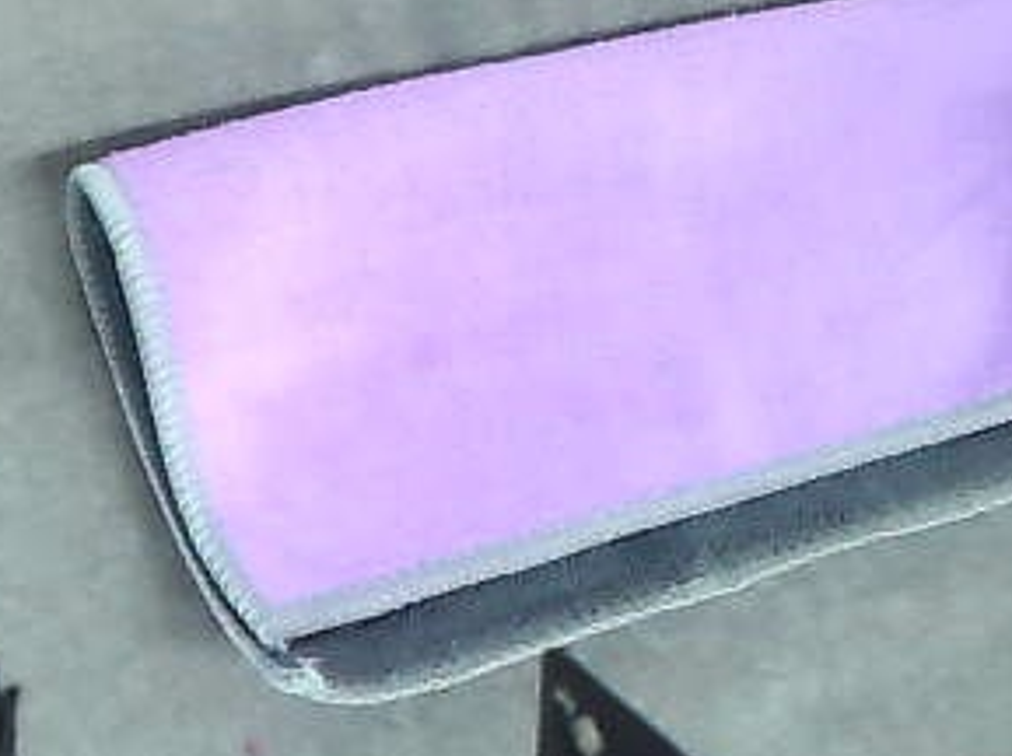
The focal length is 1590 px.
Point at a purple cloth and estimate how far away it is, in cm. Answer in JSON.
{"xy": [481, 313], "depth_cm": 32.9}
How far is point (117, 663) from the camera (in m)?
0.304
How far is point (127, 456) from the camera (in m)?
0.312
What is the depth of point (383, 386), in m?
0.318
